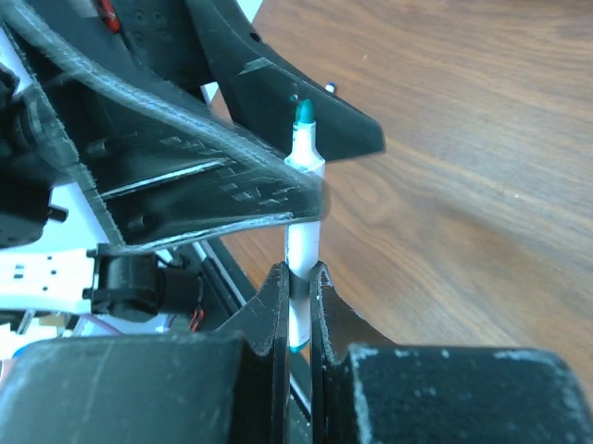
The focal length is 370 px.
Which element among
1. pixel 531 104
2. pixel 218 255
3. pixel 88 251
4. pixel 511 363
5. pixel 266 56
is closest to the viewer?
pixel 511 363

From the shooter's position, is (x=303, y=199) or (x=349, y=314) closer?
(x=349, y=314)

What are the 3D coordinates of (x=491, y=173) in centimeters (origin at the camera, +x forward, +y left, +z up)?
(28.6, -14.8, 4.3)

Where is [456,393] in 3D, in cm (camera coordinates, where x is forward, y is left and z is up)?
(3.1, -1.3, -1.4)

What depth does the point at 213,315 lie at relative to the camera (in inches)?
19.10

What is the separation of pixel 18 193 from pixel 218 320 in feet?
1.03

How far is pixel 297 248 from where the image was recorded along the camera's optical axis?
12.9 centimetres

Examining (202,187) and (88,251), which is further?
(88,251)

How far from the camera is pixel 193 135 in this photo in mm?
117

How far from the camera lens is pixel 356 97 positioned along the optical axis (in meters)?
0.41

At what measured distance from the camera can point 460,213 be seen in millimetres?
297

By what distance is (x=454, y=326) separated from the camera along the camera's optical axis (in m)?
0.28

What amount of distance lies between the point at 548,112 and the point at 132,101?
285mm

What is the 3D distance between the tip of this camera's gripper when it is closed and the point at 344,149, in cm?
5.7

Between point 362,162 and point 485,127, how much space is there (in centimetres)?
12.1

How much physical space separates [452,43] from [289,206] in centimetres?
31.0

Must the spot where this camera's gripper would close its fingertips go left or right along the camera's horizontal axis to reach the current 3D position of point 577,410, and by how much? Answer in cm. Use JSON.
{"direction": "right", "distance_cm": 2.4}

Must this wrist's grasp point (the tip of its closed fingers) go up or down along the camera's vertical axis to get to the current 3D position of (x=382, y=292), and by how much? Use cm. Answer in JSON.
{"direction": "down", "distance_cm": 4.1}

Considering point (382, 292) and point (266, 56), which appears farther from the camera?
point (382, 292)

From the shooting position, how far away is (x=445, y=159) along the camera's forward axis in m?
0.32

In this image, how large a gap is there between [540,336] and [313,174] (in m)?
0.22

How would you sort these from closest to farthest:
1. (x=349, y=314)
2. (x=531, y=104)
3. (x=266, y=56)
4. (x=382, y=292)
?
1. (x=349, y=314)
2. (x=266, y=56)
3. (x=531, y=104)
4. (x=382, y=292)

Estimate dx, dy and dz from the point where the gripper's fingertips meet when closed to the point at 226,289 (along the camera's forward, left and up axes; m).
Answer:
(0.338, 0.102, -0.064)

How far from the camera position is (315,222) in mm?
125

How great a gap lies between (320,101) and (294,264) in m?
0.07

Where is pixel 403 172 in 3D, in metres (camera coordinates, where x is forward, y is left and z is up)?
(0.342, -0.094, 0.052)

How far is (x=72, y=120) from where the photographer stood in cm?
12.0
